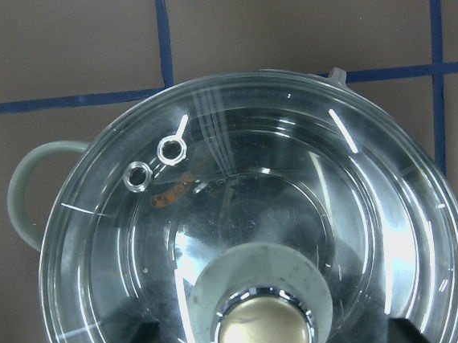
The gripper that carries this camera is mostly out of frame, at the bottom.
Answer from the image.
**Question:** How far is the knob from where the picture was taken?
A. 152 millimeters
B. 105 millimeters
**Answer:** A.

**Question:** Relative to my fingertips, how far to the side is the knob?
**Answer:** left by 4 millimeters

